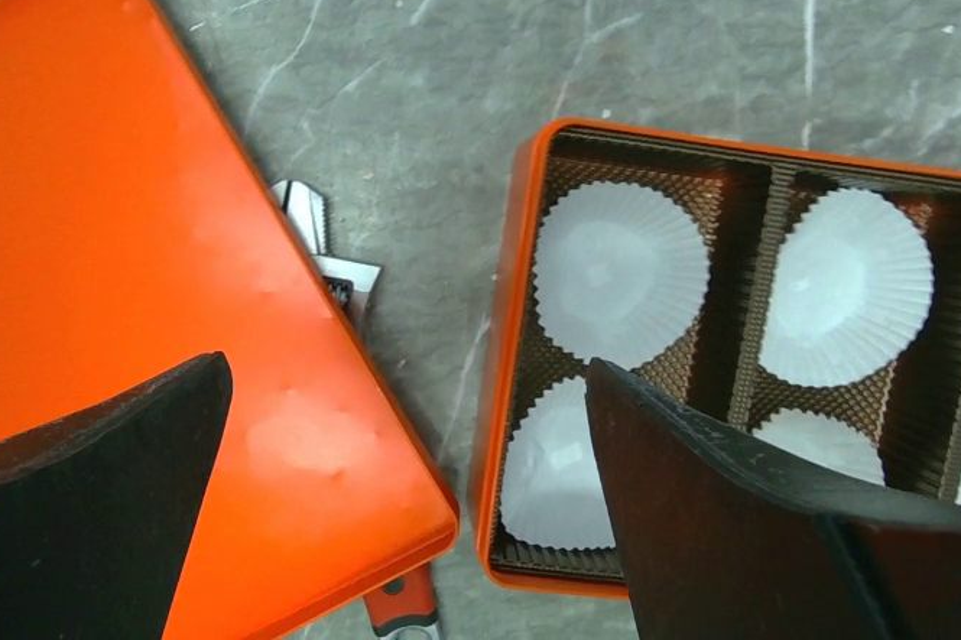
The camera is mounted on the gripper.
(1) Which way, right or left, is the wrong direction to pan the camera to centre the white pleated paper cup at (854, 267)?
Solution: Left
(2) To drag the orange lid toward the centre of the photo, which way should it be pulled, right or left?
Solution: Right
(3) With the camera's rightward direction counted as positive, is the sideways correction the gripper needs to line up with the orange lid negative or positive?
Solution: Negative
